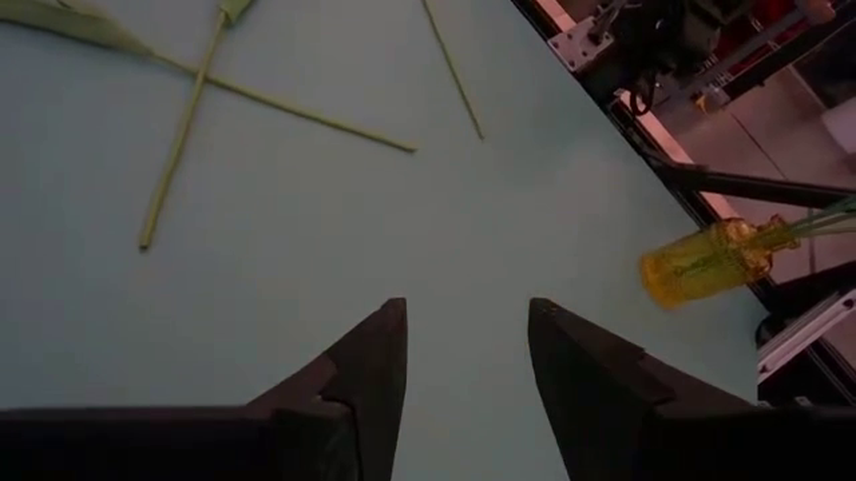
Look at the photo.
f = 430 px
Going sideways from the left border of the picture to the leaf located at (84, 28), would the path cross the yellow vase's horizontal position?
1. no 2. yes
1. no
If the image is turned a quarter turn counterclockwise, does the leaf end up higher or lower than the yellow vase?
1. lower 2. higher
1. lower
If someone said the yellow vase is farther from the camera than the leaf, would they be wrong or right?
1. right 2. wrong
1. right
With one ping from a sonar on the camera, would it pick up the echo off the leaf after the one off the yellow vase?
1. no 2. yes
1. no
If you slide a sheet of paper up over the printed photo from its bottom edge, which of the yellow vase or the leaf gets hidden first?
1. the yellow vase 2. the leaf
1. the yellow vase
